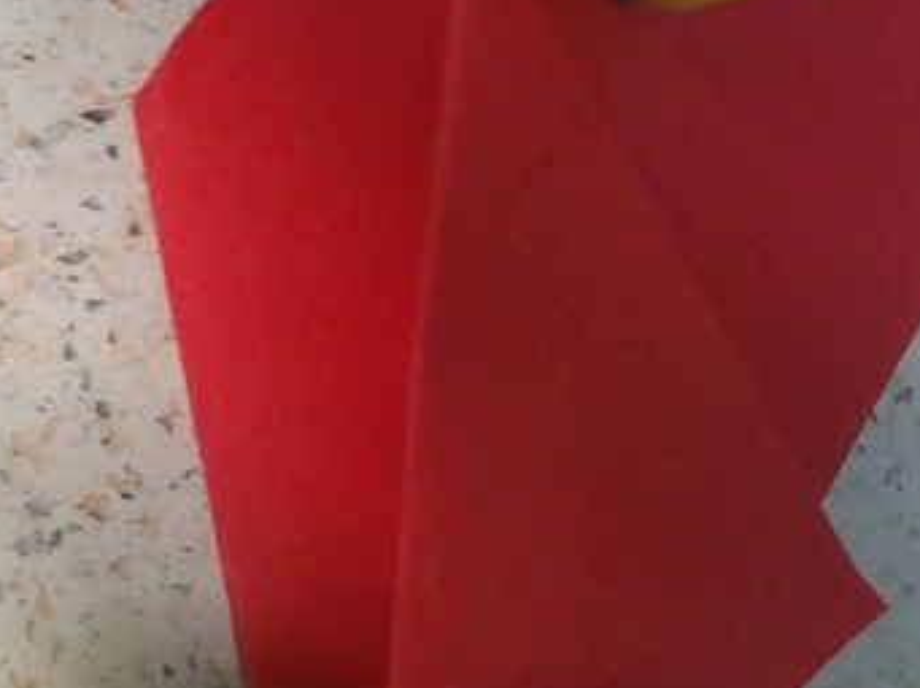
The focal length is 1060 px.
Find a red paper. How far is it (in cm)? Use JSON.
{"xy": [581, 422], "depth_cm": 9.3}
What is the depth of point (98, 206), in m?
0.12
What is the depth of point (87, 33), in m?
0.12
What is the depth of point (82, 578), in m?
0.11
